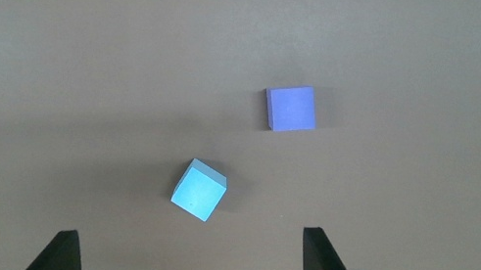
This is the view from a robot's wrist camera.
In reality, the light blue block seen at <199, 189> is 0.06 m wide.
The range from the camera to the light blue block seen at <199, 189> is 0.54 m.
